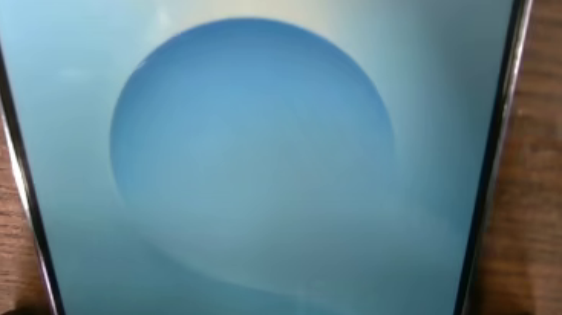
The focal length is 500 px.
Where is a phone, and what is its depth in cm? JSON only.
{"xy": [256, 40], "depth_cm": 6.5}
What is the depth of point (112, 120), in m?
0.070
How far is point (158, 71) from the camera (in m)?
0.067
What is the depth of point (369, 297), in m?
0.083
